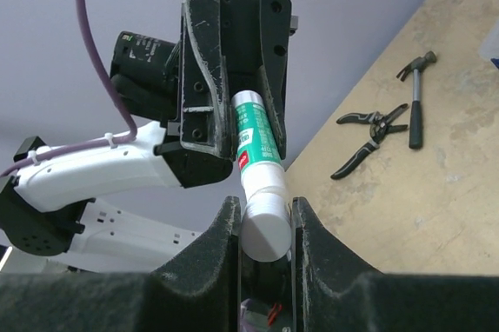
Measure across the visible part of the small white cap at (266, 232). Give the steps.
True span ≈ 2.3 cm
Edge pixels: (266, 193), (266, 262)
Span in the image = 262 - 193 = 69 px
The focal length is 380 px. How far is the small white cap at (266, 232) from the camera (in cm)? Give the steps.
Distance from the camera = focal length · true span / span in the image = 380 · 2.3 / 69 = 12.7 cm
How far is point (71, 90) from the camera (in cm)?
68.5
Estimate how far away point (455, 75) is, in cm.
54.5
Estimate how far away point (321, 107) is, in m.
0.799
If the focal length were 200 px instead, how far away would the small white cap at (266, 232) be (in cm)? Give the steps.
Distance from the camera = focal length · true span / span in the image = 200 · 2.3 / 69 = 6.7 cm
